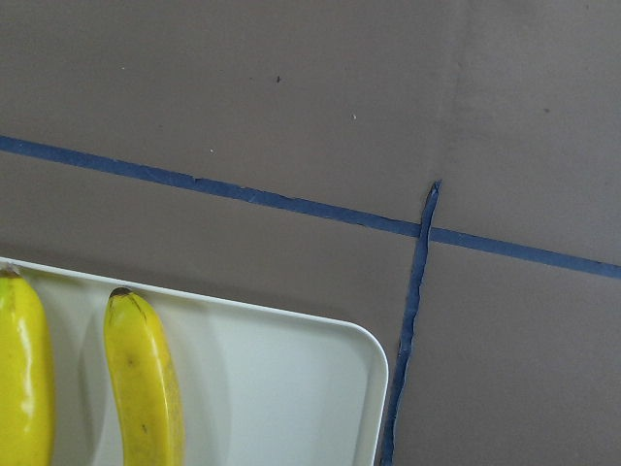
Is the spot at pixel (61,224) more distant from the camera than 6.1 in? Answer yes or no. Yes
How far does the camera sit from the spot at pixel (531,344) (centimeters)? 33.1 cm
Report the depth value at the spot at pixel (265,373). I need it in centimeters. 30.5 cm
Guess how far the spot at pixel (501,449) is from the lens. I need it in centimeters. 32.3 cm
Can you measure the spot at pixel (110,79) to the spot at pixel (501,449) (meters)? 0.379 m
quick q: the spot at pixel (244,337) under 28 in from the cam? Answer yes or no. Yes
